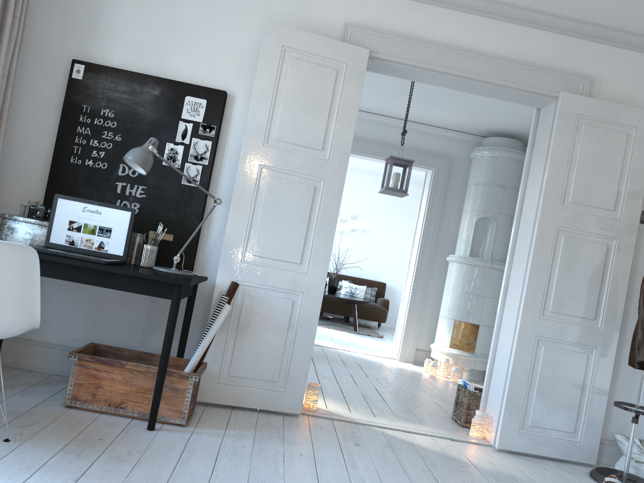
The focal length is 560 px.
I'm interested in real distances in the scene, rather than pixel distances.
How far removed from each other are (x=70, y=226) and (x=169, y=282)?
0.78m

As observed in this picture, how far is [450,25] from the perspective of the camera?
3628 mm

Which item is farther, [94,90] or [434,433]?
[434,433]

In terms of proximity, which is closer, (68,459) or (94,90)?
(68,459)

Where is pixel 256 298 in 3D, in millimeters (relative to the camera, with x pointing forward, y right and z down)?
(3387, -395, 284)

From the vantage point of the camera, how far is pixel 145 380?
2.88 m

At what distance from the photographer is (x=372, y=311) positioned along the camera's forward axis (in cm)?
966

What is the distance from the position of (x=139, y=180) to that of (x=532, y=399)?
2835mm

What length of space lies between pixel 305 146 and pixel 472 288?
3.37m

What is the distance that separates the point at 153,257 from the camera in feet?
10.4

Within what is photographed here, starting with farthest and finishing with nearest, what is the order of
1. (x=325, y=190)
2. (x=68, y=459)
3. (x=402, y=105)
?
1. (x=402, y=105)
2. (x=325, y=190)
3. (x=68, y=459)

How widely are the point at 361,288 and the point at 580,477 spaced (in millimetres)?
6834

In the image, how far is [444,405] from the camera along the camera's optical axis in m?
4.61

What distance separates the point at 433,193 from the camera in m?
6.64

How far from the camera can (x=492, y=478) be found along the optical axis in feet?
9.90

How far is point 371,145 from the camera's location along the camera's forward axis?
6594 mm

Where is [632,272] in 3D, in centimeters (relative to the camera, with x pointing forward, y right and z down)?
(371, 207, 13)

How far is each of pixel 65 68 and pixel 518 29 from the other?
2.91 m

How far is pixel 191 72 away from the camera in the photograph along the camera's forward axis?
3503 mm

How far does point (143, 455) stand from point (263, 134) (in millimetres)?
1899

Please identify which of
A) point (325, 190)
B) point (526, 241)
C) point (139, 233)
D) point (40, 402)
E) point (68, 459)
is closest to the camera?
point (68, 459)

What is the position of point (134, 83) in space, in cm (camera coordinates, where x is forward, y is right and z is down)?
(342, -115, -103)

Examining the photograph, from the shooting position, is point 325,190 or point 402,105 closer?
point 325,190
